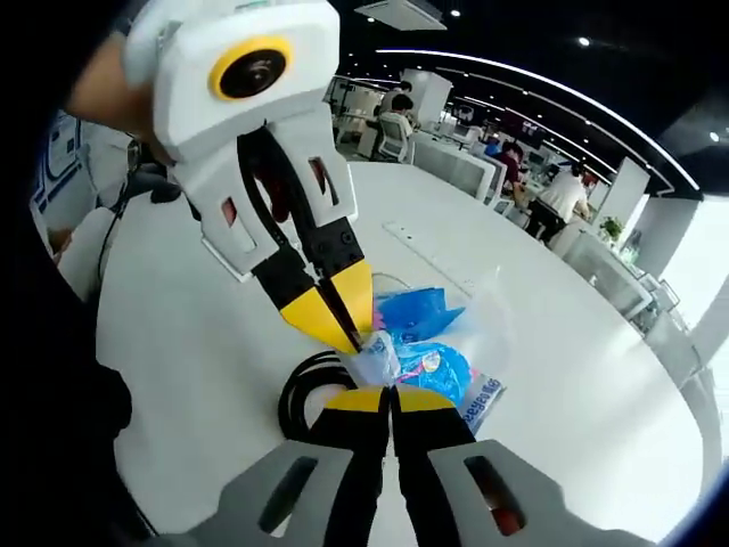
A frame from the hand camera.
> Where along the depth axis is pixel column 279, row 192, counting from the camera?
Estimated at 119 mm.
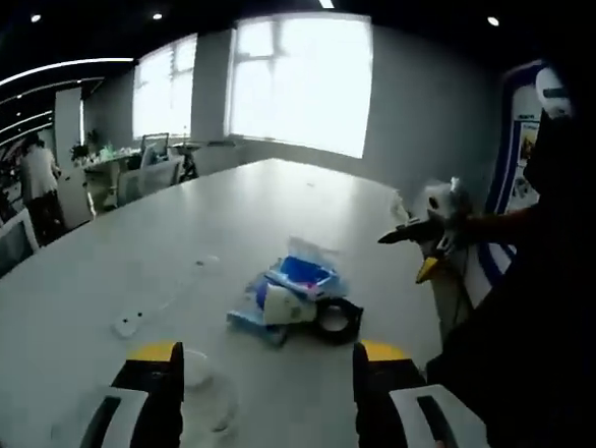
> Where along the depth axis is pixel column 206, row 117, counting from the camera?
Estimated at 2598 mm.
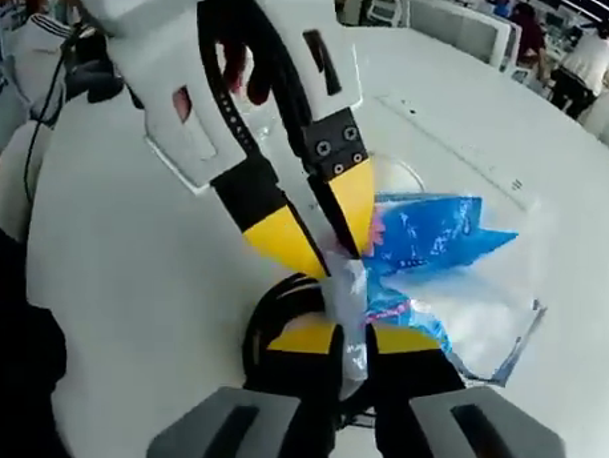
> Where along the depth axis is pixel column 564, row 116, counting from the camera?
Estimated at 518 mm.
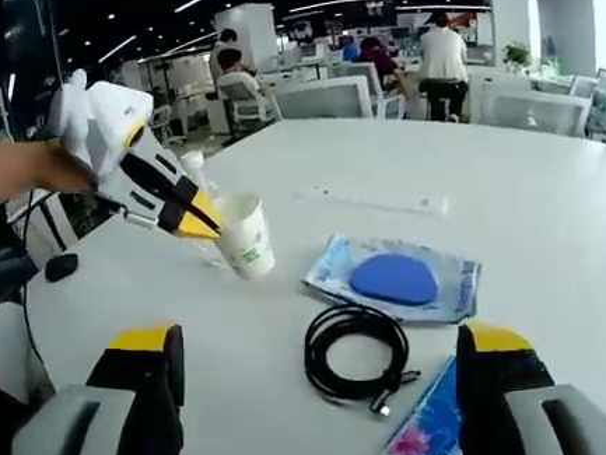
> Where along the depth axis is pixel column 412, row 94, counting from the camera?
Estimated at 2422 mm.
